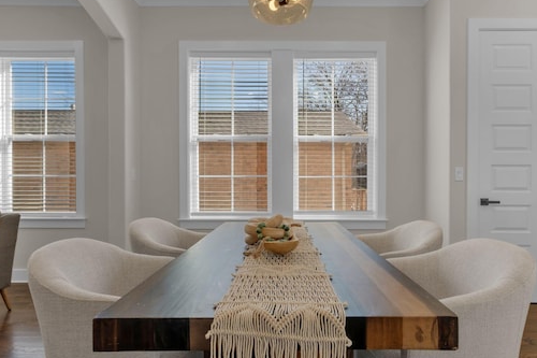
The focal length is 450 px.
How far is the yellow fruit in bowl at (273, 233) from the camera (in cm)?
194.2
